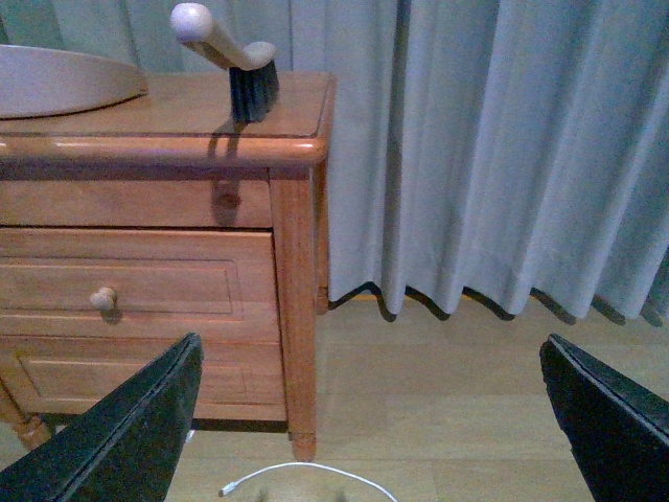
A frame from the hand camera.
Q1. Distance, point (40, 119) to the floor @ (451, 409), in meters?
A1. That's roughly 0.762 m.

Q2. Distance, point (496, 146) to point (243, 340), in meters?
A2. That's roughly 0.562 m.

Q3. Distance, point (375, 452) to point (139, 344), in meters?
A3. That's roughly 0.416 m.

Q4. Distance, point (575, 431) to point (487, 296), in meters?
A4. That's roughly 0.940 m.

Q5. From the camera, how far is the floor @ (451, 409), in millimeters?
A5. Approximately 779 mm.

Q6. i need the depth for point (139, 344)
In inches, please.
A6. About 20.0 in.

